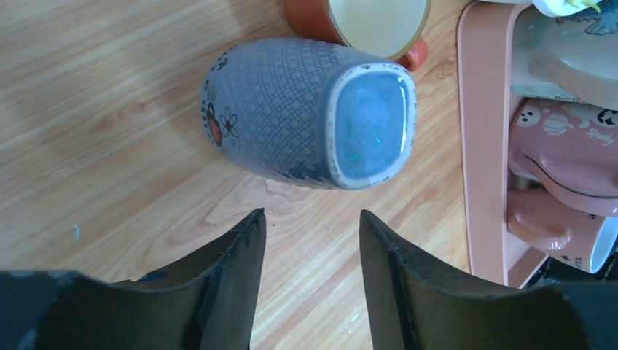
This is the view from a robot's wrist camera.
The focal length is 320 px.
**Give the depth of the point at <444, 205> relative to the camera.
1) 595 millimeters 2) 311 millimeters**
2) 311 millimeters

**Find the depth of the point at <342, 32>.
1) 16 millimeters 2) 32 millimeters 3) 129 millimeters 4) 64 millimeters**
3) 129 millimeters

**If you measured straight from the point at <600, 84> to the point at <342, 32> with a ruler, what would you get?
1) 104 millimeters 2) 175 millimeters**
2) 175 millimeters

